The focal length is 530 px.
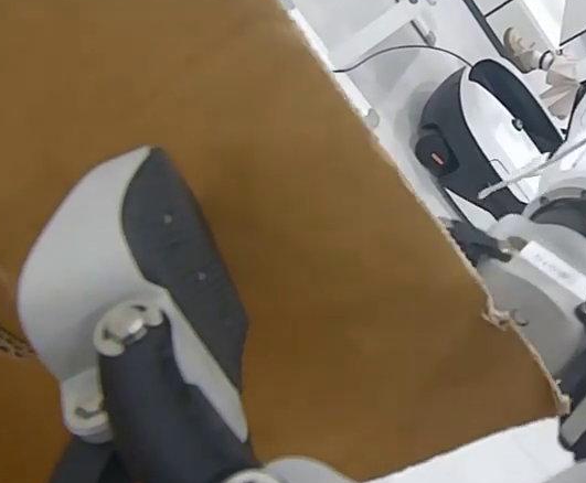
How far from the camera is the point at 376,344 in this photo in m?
0.148

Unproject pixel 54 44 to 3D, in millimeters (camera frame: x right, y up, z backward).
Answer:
(-52, 44, -128)

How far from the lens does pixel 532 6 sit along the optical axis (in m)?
1.166

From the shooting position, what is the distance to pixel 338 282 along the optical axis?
0.142 m

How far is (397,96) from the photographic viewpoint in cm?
185.4

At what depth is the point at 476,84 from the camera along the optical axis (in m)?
1.747

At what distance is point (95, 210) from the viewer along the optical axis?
0.098 meters

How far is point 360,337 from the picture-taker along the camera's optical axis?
0.485ft

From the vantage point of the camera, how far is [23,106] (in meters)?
0.139

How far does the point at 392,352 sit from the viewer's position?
0.485 ft

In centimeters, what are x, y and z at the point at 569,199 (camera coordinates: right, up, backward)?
(14.8, 2.1, -26.2)

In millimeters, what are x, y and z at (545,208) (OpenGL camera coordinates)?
(134, 15, -265)
